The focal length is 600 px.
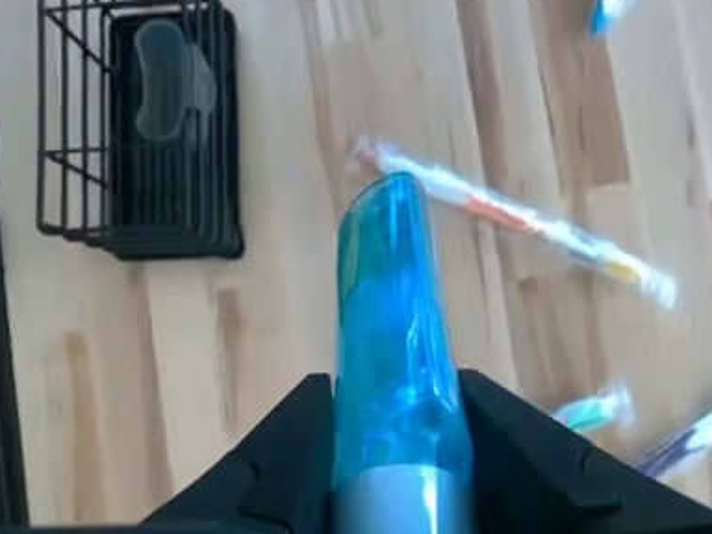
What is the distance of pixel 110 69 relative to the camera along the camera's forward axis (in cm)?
38.6

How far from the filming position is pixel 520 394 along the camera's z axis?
364 millimetres

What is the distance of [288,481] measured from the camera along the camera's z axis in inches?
2.55

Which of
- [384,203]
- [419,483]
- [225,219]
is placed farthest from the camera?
[225,219]

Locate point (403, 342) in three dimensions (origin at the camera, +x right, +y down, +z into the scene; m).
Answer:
(0.008, 0.012, 0.097)

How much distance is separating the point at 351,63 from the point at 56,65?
19.7 cm

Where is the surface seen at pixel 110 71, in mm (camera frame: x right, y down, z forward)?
(-158, -126, 386)

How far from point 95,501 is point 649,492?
386 mm

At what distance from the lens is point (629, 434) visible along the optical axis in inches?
14.10

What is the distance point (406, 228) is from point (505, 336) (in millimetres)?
264

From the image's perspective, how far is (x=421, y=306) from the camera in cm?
10.5

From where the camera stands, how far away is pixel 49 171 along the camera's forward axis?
0.39 m

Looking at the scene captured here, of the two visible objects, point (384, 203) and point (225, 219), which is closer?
point (384, 203)

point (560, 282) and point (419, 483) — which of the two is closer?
point (419, 483)

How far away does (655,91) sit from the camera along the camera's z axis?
37.8 centimetres

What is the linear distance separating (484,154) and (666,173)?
0.364ft

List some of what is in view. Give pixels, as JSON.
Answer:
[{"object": "rack", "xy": [139, 128]}]

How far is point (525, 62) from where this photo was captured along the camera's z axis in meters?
0.38
